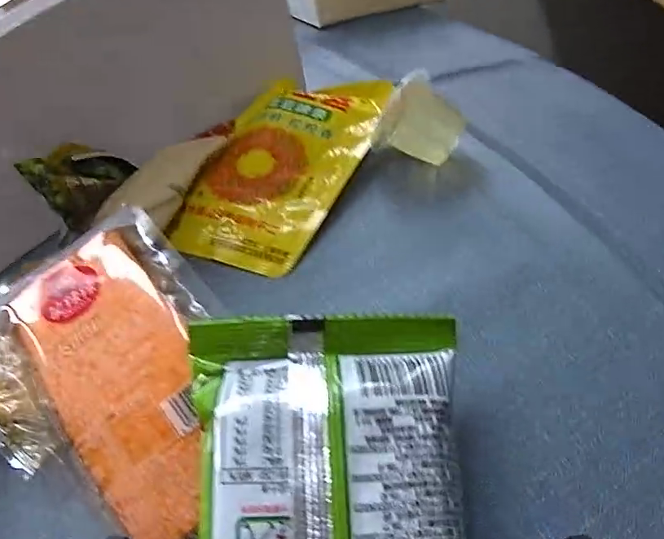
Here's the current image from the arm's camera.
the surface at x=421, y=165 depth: 23.7 cm
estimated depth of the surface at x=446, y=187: 22.2 cm
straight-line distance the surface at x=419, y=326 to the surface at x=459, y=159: 12.9 cm
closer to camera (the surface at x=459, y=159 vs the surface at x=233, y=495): the surface at x=233, y=495
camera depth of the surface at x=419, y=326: 13.6 cm
